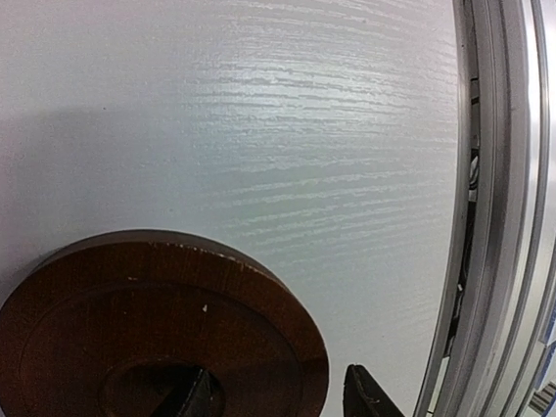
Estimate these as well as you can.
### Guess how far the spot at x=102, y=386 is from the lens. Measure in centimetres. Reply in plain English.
The spot at x=102, y=386 sits 7.7 cm from the camera.

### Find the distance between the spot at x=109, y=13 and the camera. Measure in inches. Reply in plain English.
Relative to the camera, the spot at x=109, y=13 sits at a depth of 2.6 in.

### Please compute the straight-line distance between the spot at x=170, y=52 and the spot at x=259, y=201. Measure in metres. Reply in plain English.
A string stretched from the spot at x=170, y=52 to the spot at x=259, y=201 would measure 0.046 m.

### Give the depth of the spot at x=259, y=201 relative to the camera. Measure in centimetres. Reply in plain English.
In this image, the depth of the spot at x=259, y=201 is roughly 8.9 cm.

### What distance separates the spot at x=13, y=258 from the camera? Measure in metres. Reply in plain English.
The depth of the spot at x=13, y=258 is 0.071 m.

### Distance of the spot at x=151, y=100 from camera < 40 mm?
no

